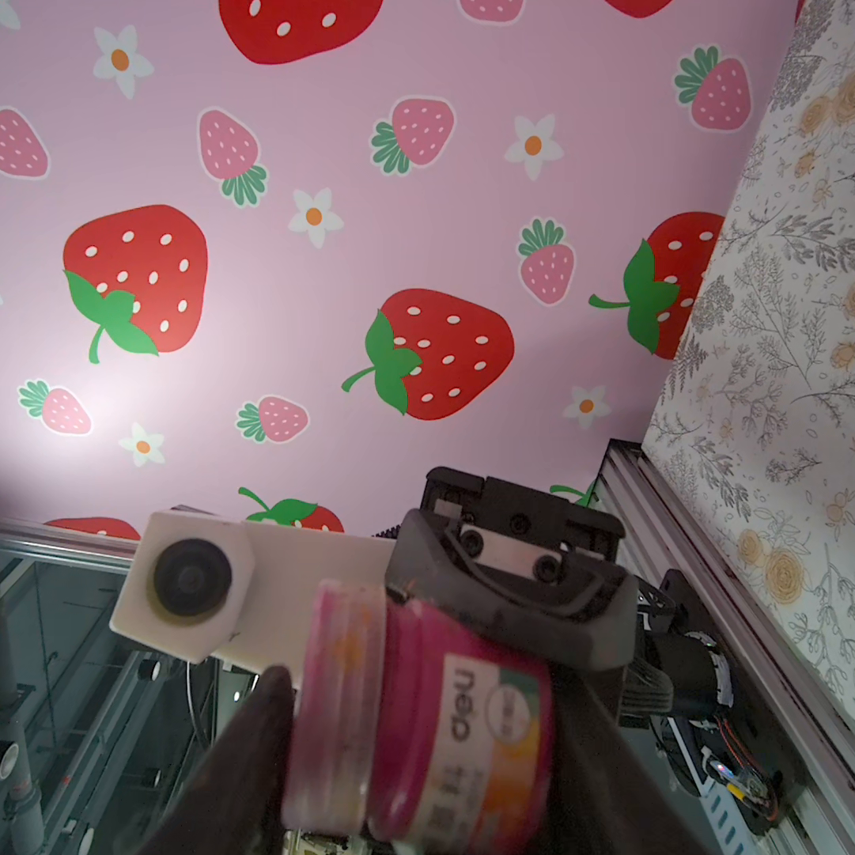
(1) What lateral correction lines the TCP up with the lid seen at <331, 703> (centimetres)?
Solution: 1.2 cm left
